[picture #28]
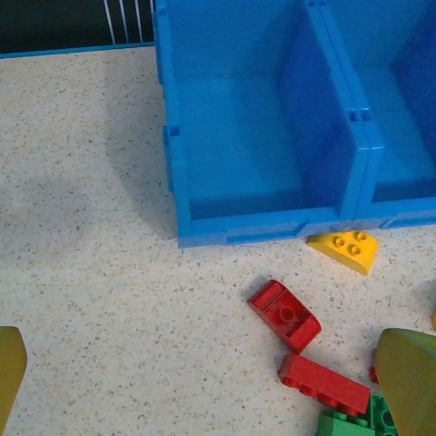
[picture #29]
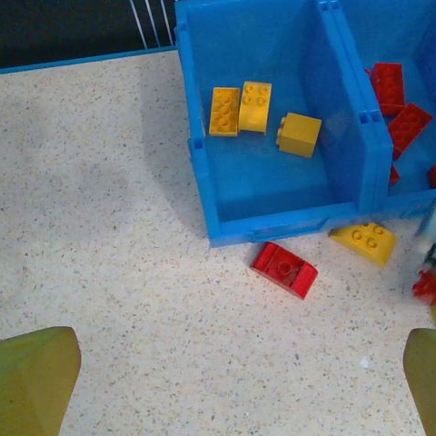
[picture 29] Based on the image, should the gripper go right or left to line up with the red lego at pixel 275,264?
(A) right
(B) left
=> A
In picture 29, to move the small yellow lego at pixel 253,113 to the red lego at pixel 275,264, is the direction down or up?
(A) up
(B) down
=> B
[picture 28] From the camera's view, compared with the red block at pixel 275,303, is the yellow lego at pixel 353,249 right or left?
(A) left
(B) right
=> B
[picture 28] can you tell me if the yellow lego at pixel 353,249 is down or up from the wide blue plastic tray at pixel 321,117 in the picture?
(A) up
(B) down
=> B
